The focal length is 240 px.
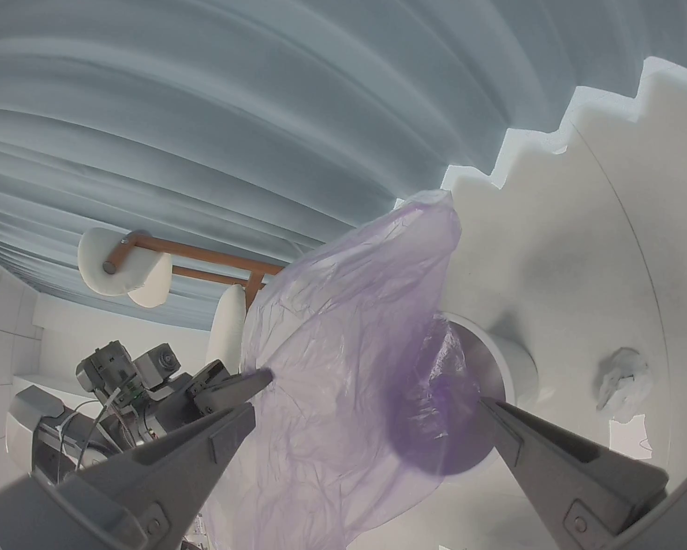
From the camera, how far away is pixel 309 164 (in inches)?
23.42

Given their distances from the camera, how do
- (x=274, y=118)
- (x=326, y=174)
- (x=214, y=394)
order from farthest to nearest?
1. (x=326, y=174)
2. (x=274, y=118)
3. (x=214, y=394)

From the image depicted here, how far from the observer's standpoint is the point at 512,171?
0.461m

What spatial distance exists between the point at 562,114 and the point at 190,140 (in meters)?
0.803

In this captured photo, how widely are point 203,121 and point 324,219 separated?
18.09 inches

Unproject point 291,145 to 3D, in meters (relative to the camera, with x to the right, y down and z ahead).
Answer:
(-0.133, -0.318, 0.560)

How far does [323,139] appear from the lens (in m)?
0.502

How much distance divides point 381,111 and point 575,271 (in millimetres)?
500

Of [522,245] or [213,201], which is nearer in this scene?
[522,245]

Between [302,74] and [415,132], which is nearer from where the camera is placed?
[302,74]

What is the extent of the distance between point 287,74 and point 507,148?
0.494 m

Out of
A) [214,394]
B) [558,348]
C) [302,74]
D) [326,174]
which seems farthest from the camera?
[326,174]

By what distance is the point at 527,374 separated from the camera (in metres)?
0.301

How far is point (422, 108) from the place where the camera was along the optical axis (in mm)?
440

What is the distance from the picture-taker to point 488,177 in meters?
0.515

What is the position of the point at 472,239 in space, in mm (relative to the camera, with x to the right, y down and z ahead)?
(307, -89, 528)

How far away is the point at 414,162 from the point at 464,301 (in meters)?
0.355

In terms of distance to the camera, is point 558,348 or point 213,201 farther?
point 213,201

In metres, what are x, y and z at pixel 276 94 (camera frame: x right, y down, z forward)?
(-0.132, -0.339, 0.394)

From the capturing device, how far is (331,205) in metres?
0.661

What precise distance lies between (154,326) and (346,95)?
313.3 cm

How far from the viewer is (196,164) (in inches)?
22.47

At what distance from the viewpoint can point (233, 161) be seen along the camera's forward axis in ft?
1.719
